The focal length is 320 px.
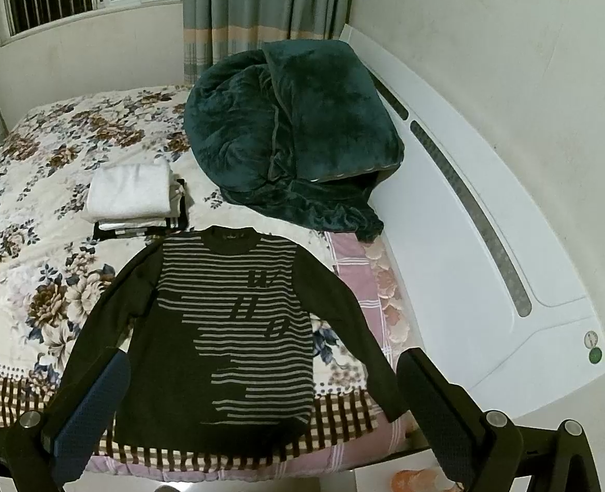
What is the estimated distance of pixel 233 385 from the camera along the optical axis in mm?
639

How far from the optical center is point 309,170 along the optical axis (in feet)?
3.266

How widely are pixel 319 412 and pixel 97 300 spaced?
0.618 m

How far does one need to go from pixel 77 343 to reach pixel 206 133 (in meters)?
0.773

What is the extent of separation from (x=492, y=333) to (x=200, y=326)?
0.675 meters

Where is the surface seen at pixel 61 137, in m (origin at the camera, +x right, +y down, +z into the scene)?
(-1.080, -0.519, 1.099)

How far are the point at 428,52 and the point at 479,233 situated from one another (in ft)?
2.048

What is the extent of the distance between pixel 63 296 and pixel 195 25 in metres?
1.432

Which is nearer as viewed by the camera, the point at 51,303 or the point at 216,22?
the point at 51,303

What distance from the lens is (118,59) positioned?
1.406 m

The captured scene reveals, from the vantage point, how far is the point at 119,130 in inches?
45.31

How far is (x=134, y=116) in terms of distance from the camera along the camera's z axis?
1221 millimetres

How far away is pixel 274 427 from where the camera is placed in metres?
0.585

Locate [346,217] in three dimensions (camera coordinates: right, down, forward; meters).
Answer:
(0.141, -0.090, 1.008)

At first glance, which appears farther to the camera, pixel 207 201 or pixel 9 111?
pixel 9 111

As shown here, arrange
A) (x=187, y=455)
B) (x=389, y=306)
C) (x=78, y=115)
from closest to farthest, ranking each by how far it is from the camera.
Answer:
(x=187, y=455) → (x=389, y=306) → (x=78, y=115)

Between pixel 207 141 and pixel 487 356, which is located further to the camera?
pixel 207 141

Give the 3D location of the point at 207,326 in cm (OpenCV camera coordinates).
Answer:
(-22.2, 19.0, 71.7)

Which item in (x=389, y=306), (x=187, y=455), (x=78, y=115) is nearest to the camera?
(x=187, y=455)

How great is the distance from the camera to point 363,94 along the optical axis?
0.972 m

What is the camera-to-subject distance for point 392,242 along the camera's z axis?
39.48 inches

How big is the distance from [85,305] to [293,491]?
883 mm

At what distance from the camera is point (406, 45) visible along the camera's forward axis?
0.964m
